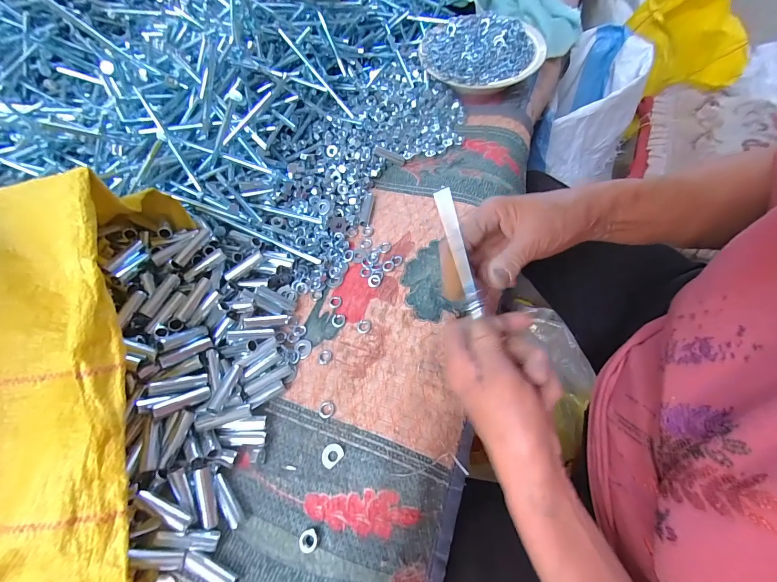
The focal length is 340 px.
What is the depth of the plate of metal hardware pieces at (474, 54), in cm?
49.6
